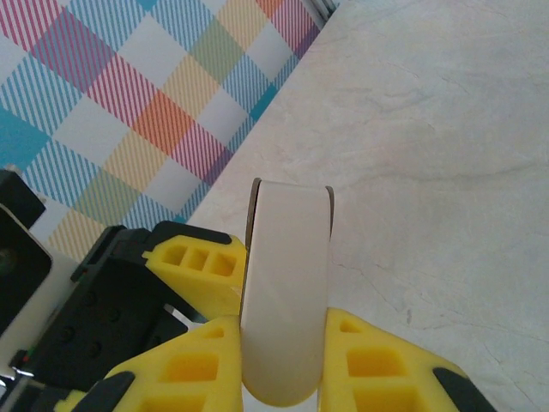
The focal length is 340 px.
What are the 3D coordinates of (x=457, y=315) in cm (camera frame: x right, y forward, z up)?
(15.4, 27.5, -8.9)

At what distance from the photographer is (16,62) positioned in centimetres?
48.7

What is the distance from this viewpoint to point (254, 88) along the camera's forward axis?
2.349ft

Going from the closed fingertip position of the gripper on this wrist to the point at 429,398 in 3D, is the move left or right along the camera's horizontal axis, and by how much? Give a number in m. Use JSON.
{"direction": "right", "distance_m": 0.024}

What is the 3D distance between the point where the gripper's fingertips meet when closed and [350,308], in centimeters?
26.6

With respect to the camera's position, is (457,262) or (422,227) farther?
(422,227)

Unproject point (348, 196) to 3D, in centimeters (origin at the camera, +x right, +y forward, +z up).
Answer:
(9.6, 41.5, 1.4)

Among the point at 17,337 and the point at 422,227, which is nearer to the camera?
the point at 17,337

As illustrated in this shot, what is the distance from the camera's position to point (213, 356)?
2.77 inches

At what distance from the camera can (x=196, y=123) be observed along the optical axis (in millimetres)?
666

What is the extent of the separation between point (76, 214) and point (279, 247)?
0.604 meters

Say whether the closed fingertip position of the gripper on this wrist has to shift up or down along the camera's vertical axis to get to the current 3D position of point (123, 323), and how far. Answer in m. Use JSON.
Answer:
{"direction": "down", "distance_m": 0.019}

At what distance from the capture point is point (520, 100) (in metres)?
0.334

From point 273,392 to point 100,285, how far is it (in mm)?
102

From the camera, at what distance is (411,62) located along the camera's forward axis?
1.522 ft

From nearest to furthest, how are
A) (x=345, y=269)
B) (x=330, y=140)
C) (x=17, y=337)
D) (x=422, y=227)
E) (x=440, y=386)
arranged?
(x=440, y=386)
(x=17, y=337)
(x=422, y=227)
(x=345, y=269)
(x=330, y=140)

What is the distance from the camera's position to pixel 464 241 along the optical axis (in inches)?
11.84

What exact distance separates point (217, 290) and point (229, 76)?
2.020ft

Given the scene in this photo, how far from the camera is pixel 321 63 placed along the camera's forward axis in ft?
2.022

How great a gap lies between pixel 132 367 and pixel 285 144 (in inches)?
20.19

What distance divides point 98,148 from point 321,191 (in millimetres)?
582

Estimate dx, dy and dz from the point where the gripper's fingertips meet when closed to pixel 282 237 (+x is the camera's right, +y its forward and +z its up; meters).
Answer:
(0.002, 0.001, 0.027)

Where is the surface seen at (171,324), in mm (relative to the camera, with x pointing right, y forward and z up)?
(-52, 179, -63)

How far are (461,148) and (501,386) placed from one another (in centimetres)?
22.1

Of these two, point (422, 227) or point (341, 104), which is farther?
point (341, 104)

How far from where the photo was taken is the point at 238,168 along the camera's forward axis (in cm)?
61.3

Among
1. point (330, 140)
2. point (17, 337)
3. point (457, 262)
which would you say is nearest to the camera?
point (17, 337)
